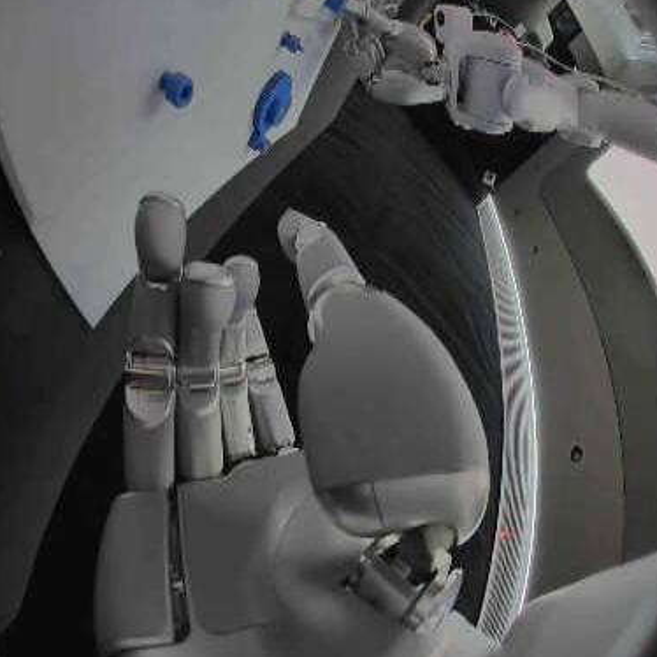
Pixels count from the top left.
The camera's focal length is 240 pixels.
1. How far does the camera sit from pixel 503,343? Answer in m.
1.898 metres
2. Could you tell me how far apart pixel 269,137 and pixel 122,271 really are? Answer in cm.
24.3 centimetres
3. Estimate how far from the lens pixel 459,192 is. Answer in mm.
2542 millimetres
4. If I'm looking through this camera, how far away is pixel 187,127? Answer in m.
0.119 metres
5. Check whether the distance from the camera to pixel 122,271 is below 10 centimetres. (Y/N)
N
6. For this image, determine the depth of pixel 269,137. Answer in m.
0.279 metres
